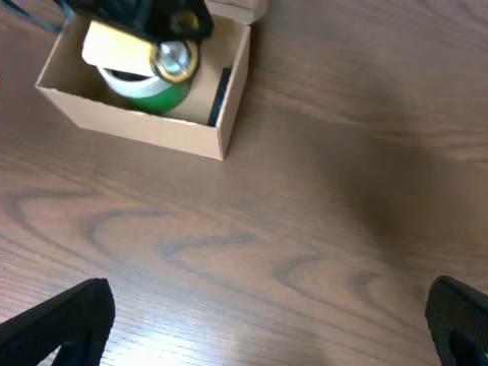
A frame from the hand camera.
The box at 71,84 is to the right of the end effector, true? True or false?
false
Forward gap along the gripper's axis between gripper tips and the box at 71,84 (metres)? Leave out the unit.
0.312
